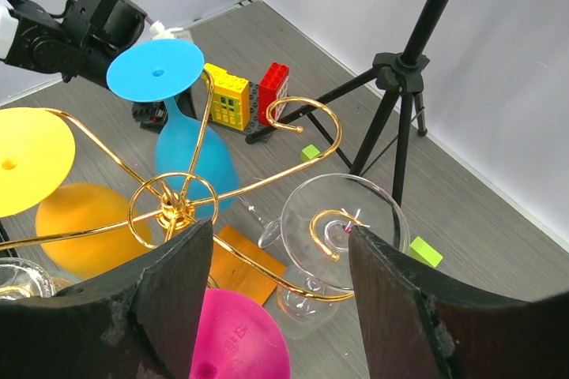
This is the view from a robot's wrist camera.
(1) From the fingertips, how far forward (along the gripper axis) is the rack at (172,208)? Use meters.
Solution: 0.044 metres
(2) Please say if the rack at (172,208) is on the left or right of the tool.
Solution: Left
